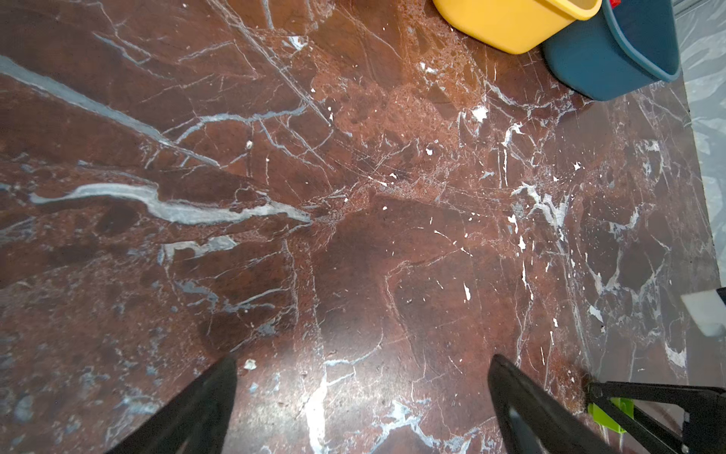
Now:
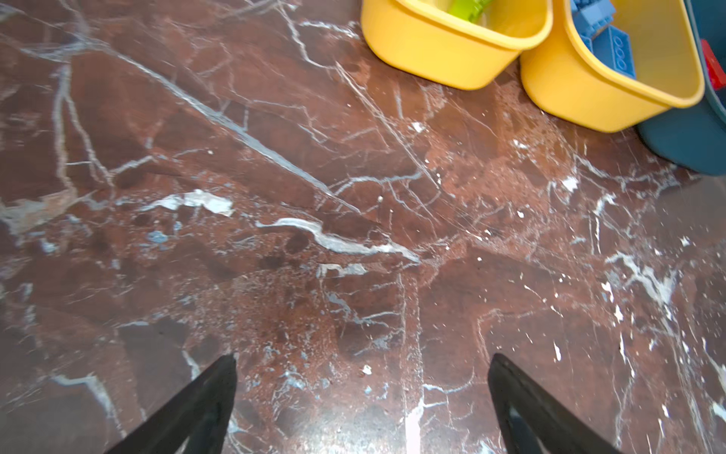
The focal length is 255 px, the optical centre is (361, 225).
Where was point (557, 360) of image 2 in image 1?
[467, 300]
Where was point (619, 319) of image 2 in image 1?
[522, 248]
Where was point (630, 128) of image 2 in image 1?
[536, 50]
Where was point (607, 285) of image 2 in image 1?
[513, 217]
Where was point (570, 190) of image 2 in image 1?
[479, 120]
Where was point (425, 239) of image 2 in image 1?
[317, 192]
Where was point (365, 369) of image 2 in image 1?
[248, 364]
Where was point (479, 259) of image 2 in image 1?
[384, 208]
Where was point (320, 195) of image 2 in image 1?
[149, 145]
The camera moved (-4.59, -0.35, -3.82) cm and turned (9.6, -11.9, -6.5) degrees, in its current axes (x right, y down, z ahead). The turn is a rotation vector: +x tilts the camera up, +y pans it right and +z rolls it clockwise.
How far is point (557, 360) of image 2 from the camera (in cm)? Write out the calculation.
Match in image 1: (467, 300)
Lens distortion: small, but non-square pixels can throw off triangulation
Depth by eye: about 21.4 cm
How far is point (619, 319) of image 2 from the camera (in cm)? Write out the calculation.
Match in image 1: (522, 248)
Lens distortion: small
Corrected for the turn = (522, 248) rotated by (-9.6, 11.9, 6.5) degrees = (610, 327)
Parallax in x = 610 - 619 = -9 px, too small to triangulate
Depth by eye: about 23.9 cm
